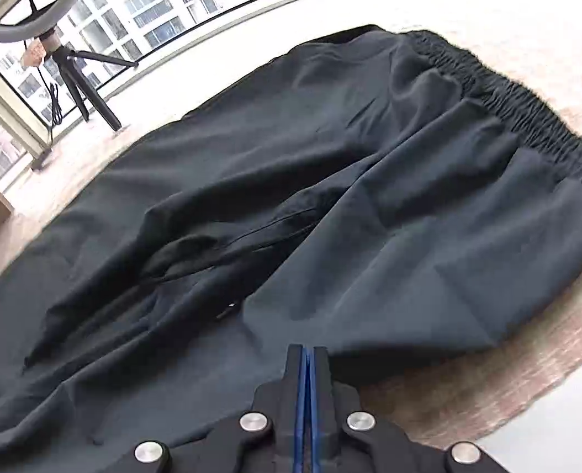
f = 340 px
[request] Along the viewing direction, how far away is the spot at pixel (227, 73)? I need it in cm. No need to be exact.
[reply] approx. 45 centimetres
[request] What's the distance from my viewpoint to the spot at pixel (562, 192)? I need it in cm. No need to be exact.
[reply] approx. 19 centimetres
[request] What's the distance to the spot at pixel (211, 192) from the camera position? I need it in cm. No need to be exact.
[reply] approx. 26 centimetres
[request] Guess how far the spot at pixel (406, 150) is from the lens. I need it in cm. No need to be exact.
[reply] approx. 23 centimetres
[request] Give me the depth of the spot at pixel (27, 187). I need it in cm. No need to be exact.
[reply] approx. 55 centimetres
